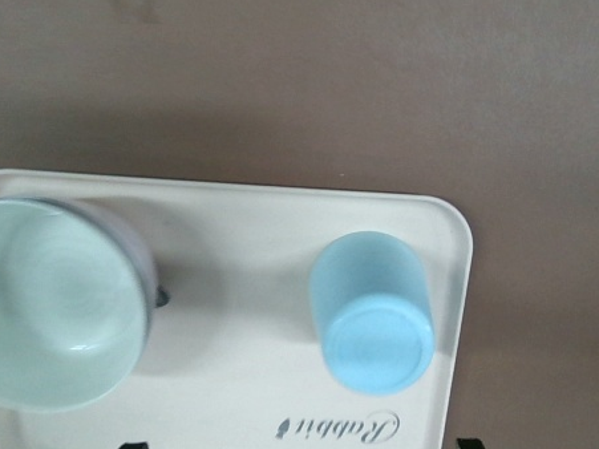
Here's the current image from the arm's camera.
camera depth of the spot at [237, 140] (metres) ... 0.309
white bowl pixel ... [28, 304]
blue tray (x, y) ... can't see any blue tray
dist the spot at [448, 168] to the spot at [310, 361] (metres) ... 0.156
